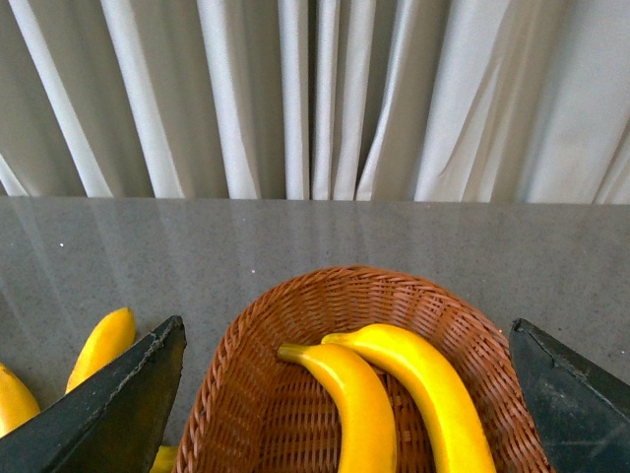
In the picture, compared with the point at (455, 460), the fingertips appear higher.
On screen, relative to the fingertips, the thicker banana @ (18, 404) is lower.
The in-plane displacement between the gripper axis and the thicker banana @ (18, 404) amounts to 24.2 centimeters left and 19.5 centimeters down.
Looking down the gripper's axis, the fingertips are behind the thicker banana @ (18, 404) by 12.4 centimeters.
